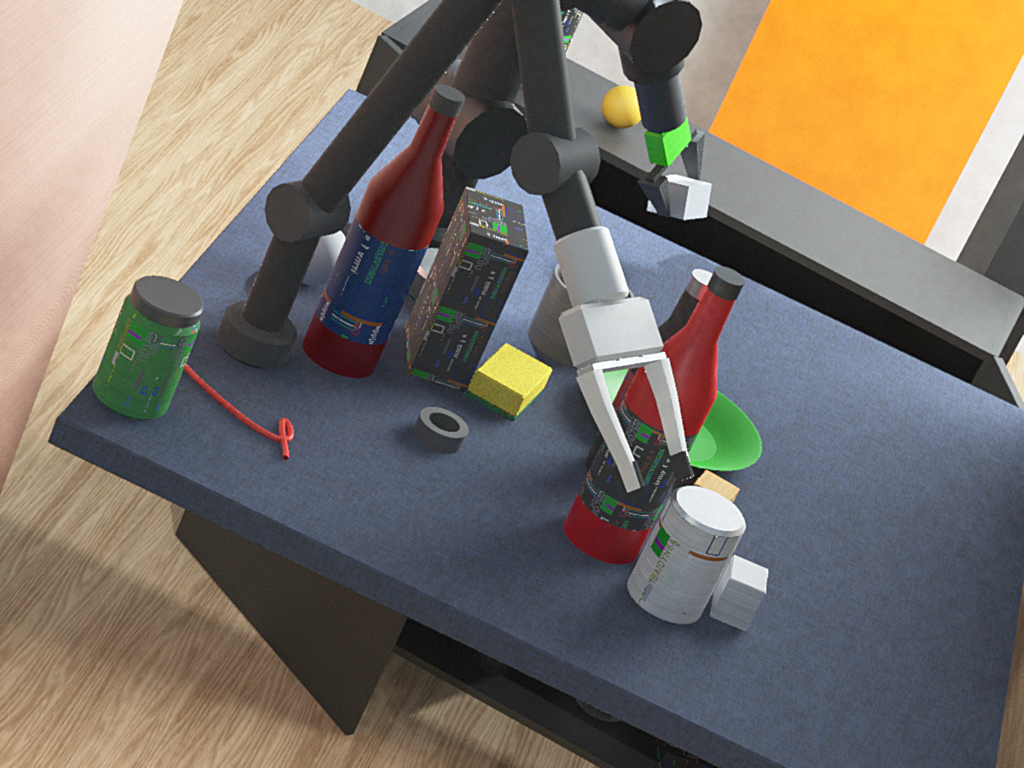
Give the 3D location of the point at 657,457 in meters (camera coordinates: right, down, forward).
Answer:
(0.133, 0.067, 2.688)

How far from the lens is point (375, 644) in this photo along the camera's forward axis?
3900mm

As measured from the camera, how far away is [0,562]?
3.99 meters

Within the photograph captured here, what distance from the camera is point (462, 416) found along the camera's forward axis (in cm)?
287.3

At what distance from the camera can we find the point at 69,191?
3.33 meters

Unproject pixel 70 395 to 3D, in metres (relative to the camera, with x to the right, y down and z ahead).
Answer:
(-0.663, 0.017, 4.414)

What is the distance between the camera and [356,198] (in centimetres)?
319.0

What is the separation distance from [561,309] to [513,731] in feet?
4.03

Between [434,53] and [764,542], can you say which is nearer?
[434,53]

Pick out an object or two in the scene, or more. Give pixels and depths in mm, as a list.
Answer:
- block [739,593]: 2718 mm

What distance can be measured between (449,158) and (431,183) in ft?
1.02

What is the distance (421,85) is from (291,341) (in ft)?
1.02

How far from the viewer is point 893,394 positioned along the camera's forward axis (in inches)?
129.88

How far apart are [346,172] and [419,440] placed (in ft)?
0.91

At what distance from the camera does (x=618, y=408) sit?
111.97 inches

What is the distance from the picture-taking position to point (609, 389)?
9.897ft

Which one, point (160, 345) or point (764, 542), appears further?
point (764, 542)

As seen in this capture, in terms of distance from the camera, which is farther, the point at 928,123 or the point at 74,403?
the point at 928,123
